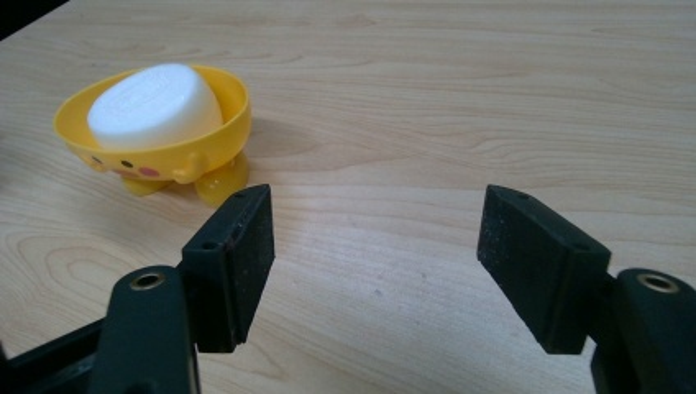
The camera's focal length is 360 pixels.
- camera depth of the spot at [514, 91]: 23.6 cm
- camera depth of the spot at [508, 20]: 29.3 cm
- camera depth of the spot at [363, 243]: 18.4 cm
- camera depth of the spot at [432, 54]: 27.8 cm
